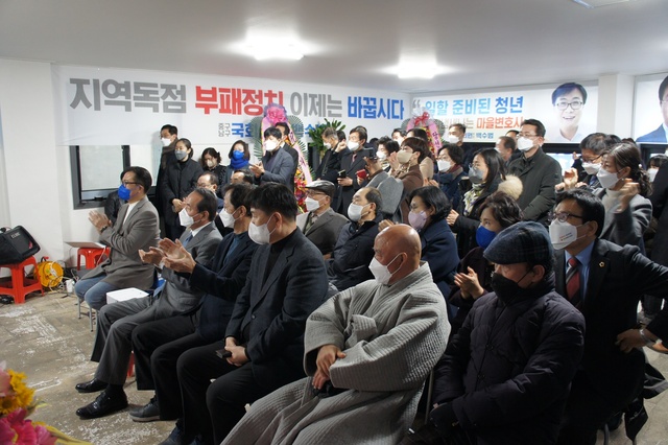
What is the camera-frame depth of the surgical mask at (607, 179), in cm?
262.0
